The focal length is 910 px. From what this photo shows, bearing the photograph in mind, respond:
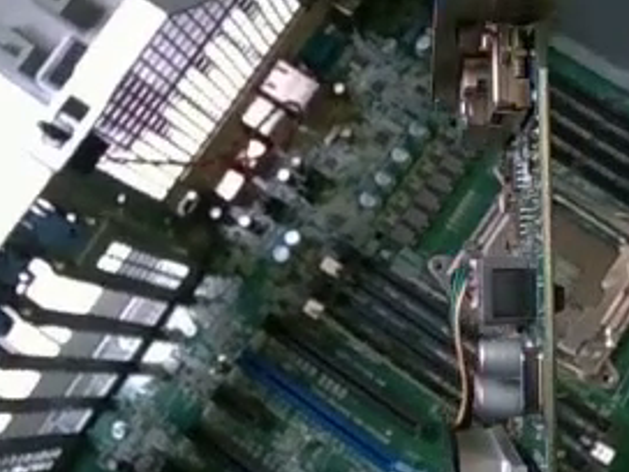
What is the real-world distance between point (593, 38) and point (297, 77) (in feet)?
0.451

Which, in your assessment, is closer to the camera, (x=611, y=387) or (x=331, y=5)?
(x=611, y=387)

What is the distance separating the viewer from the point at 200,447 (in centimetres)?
44.2

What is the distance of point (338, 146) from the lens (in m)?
0.452

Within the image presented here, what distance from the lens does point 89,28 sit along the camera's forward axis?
0.502 metres

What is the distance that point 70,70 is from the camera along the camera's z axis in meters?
0.470

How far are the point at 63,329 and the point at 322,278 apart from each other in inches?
4.56

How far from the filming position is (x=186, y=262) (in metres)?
0.440

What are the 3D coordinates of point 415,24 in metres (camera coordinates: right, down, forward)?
(0.051, -0.106, 0.454)

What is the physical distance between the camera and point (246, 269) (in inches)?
17.83

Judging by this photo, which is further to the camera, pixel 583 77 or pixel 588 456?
pixel 583 77

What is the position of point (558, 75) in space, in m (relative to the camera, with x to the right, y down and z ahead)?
(0.118, -0.078, 0.430)

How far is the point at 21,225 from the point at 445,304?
0.188 meters

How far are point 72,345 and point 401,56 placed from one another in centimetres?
20.6

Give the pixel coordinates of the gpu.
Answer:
(512,329)

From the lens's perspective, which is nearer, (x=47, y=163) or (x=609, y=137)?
(x=47, y=163)

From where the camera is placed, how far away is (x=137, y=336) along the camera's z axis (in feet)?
1.455

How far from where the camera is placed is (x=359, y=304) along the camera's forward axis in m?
0.434
